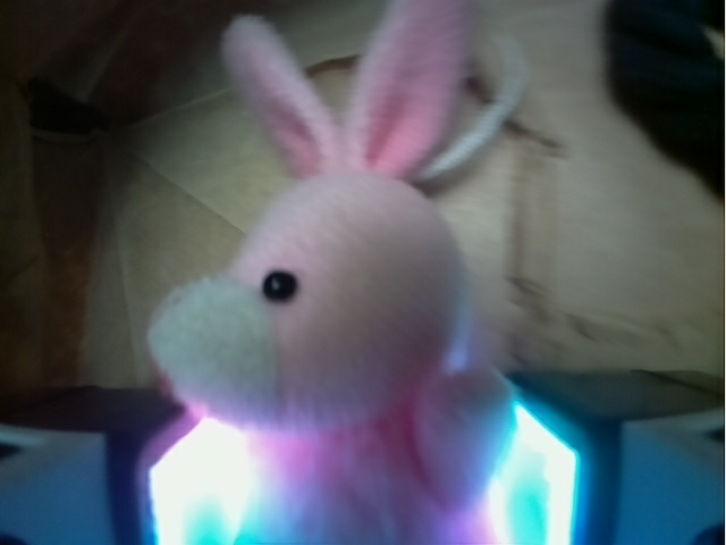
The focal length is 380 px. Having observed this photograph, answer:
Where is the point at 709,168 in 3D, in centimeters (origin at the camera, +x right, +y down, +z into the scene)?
(7.2, -2.2, 6.6)

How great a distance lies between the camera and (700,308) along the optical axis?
2.63 inches

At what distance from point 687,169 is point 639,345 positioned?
36mm

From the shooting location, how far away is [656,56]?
0.213 ft

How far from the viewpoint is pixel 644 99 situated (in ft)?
0.22

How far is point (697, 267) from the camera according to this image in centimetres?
6.7

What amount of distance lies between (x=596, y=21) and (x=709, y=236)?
0.159ft

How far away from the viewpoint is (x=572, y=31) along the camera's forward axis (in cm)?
7.1

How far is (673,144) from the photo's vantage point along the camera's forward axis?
6.7 centimetres

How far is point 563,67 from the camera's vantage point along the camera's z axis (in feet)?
0.23

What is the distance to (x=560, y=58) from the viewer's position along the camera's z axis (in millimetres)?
71

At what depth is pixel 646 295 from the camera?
6.9 cm

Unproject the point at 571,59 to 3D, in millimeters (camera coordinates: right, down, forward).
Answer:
(46, -44, 71)

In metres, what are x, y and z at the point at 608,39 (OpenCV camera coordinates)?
(0.053, -0.048, 0.068)
